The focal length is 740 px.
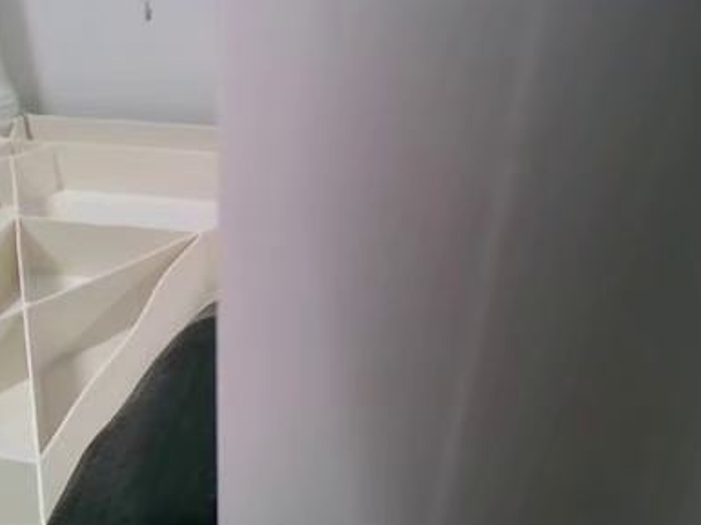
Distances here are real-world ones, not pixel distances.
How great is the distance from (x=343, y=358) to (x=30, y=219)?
0.36 meters

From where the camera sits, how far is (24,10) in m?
0.50

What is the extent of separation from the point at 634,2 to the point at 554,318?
21 mm

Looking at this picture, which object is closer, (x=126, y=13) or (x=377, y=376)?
(x=377, y=376)

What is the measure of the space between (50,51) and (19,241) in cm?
20.2

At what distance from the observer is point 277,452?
0.204ft

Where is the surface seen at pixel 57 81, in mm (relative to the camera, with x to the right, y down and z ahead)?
(-210, -129, 516)

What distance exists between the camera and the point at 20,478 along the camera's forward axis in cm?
22.9

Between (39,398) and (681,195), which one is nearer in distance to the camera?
(681,195)

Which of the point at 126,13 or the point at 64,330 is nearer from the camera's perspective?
the point at 64,330

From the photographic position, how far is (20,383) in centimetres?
29.5

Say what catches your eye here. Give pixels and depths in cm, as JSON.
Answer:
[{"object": "leg", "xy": [527, 263], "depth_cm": 5.0}]

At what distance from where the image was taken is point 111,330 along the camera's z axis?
1.064 ft

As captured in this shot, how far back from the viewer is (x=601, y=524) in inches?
2.29

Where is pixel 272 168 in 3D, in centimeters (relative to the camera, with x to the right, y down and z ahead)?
(-0.6, -0.7, 5.6)

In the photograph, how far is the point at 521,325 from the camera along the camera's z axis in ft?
0.17

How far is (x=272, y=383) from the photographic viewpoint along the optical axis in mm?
61

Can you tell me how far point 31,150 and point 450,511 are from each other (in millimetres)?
487
